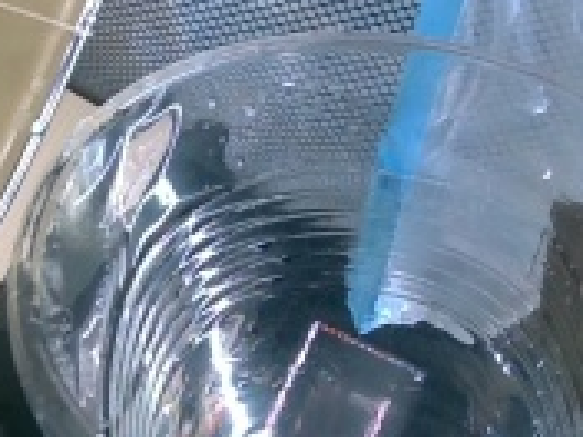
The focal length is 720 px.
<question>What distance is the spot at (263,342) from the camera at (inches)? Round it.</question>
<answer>6</answer>
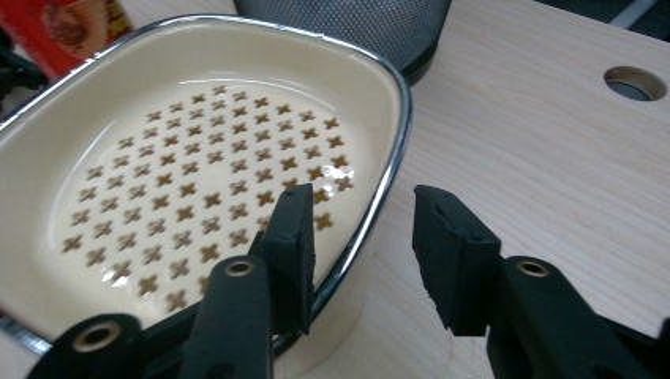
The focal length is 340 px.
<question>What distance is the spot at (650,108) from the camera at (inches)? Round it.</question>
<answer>11</answer>
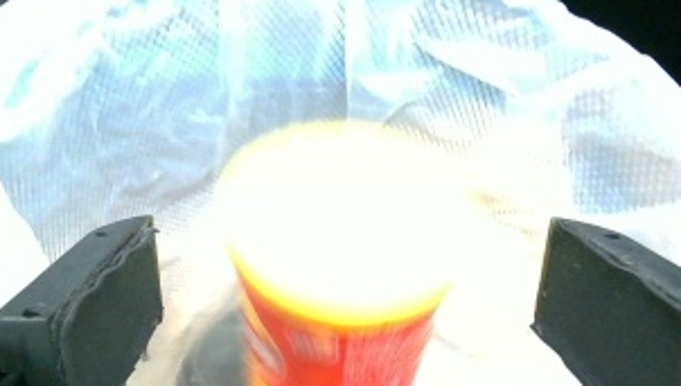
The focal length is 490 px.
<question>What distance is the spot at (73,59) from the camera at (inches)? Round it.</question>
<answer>6</answer>
